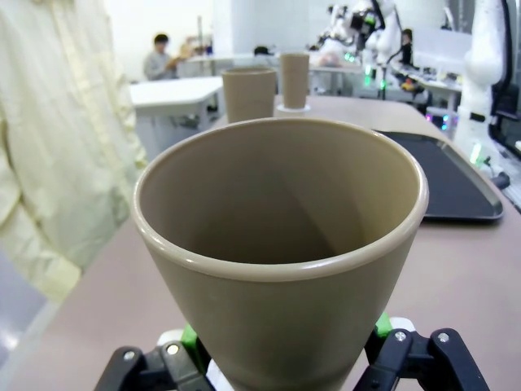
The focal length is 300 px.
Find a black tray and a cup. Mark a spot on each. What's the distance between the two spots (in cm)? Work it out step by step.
Black tray: at (461, 197), depth ≈ 39.0 cm
Cup: at (250, 87), depth ≈ 40.7 cm
Difference in the image plane ≈ 36.5 cm
Depth difference = 40.7 − 39.0 = 1.7 cm
Total distance = √(difference in the image plane² + depth difference²) = √(36.5² + 1.7²) = 36.5 cm
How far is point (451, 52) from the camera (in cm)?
175.9
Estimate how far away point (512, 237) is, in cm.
30.2
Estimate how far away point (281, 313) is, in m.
0.063
